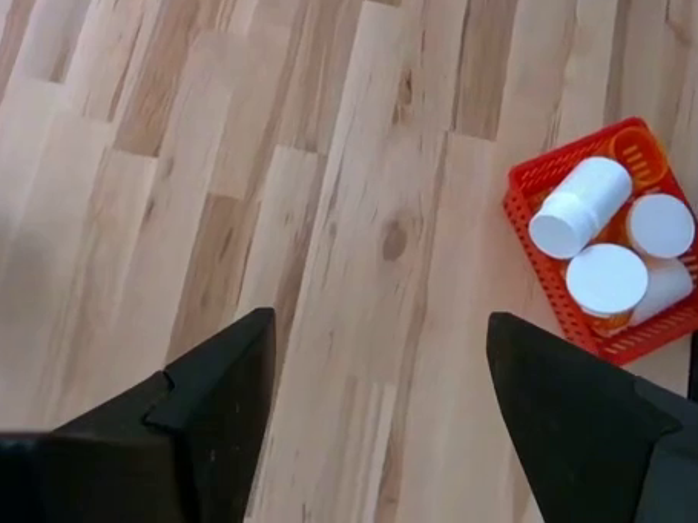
For my lab report, what is the width of the round white cap at (608, 270)? A rough figure will do. Tell me briefly.

5 cm, roughly.

If you measured straight from the round white cap at (608, 270) to the basket at (625, 141) with a ruler, what would you get? A rough figure will do. Tell me briefly.

Just about 11 cm.

Report the depth value at the round white cap at (608, 270). A rough figure will do. Answer in a sentence.

The round white cap at (608, 270) sits about 31 cm away.

Say the depth of the basket. A rough figure will do. Tell me briefly.

Estimated at 36 cm.

